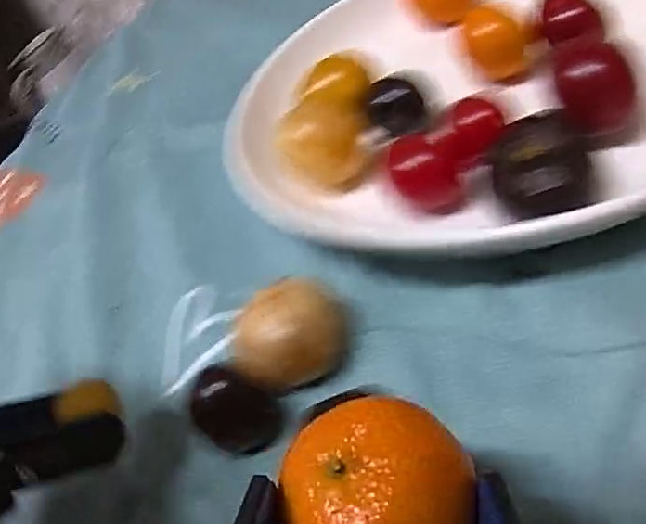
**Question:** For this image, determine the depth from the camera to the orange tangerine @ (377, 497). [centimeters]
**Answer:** About 10.4 cm.

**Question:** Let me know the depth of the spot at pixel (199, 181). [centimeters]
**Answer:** About 32.1 cm.

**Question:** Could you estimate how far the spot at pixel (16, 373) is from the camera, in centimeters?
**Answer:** About 29.4 cm.

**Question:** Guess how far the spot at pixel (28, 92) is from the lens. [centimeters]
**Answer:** About 96.6 cm.

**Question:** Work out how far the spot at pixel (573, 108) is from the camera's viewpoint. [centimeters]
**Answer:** About 19.7 cm.

